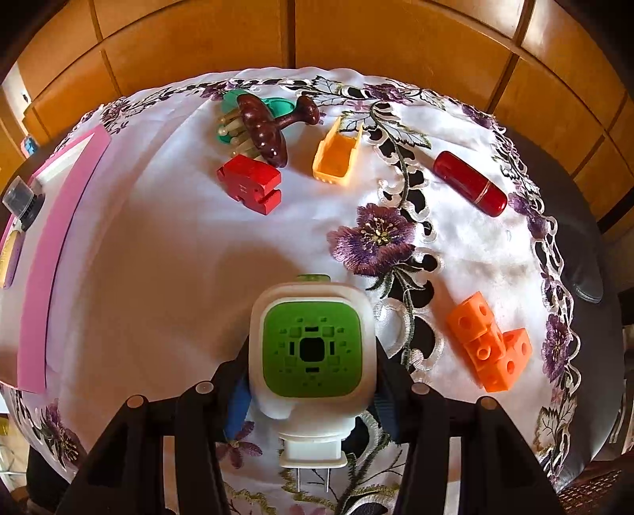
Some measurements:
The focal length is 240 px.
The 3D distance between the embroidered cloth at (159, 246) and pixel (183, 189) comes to 2.0 inches.
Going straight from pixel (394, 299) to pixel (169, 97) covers 15.0 inches.
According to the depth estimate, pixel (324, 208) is 6.2 inches from the camera.
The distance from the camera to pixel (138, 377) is 4.2 inches.
